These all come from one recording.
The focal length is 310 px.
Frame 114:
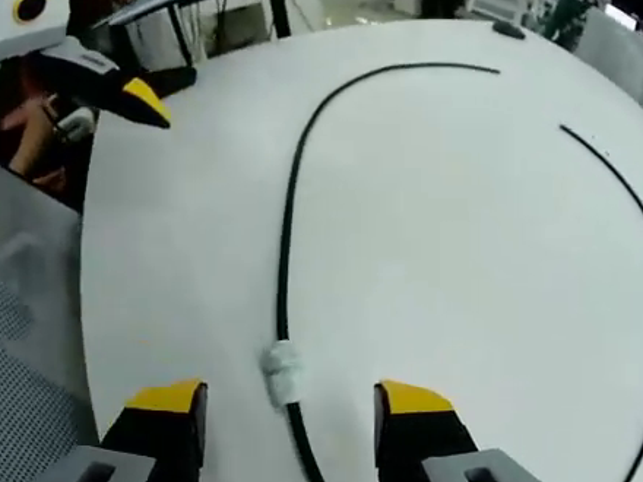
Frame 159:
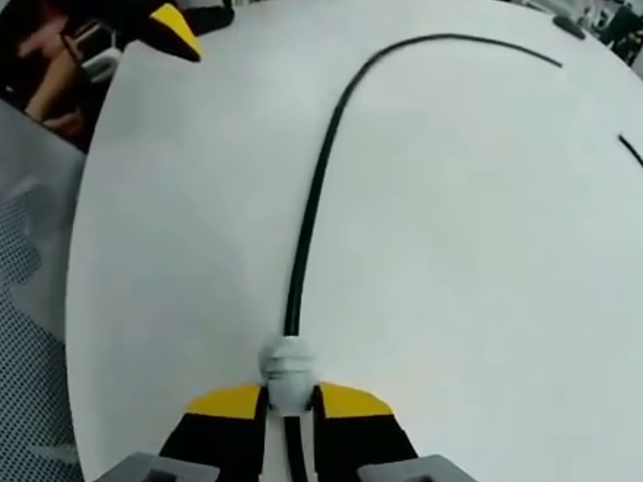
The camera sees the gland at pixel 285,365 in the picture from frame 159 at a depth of 0.114 m.
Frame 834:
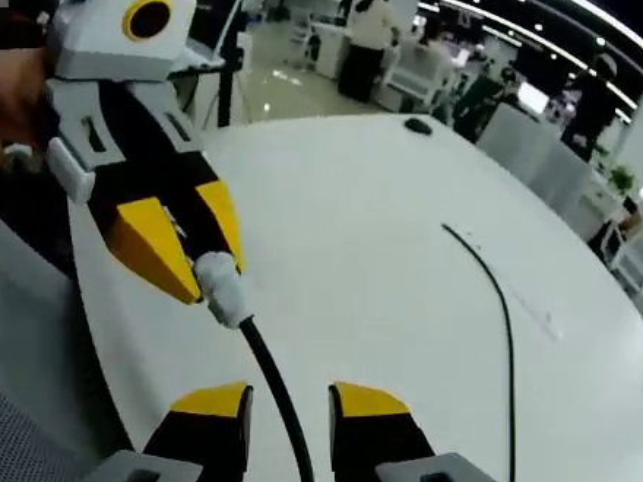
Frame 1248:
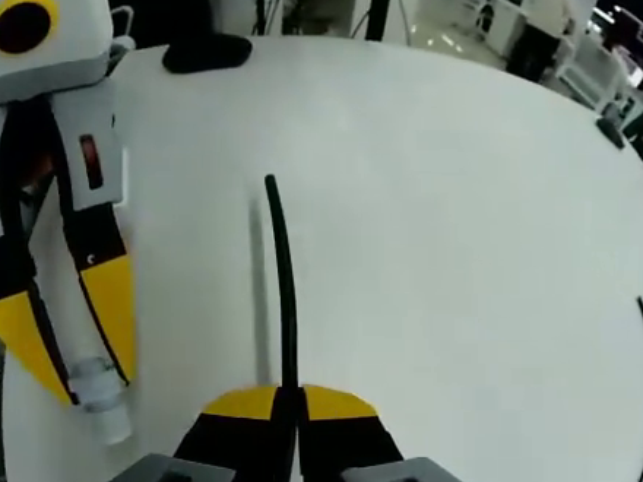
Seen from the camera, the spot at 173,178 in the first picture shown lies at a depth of 0.255 m.
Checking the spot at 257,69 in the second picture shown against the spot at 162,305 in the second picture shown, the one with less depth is the spot at 162,305 in the second picture shown.
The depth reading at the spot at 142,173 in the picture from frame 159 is 0.192 m.
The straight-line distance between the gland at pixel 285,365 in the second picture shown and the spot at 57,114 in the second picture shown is 0.680 m.
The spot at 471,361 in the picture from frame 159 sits 0.129 m from the camera.
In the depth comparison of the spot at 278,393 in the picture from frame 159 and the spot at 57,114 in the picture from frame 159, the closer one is the spot at 278,393 in the picture from frame 159.
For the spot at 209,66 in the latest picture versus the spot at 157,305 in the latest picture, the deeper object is the spot at 209,66 in the latest picture.
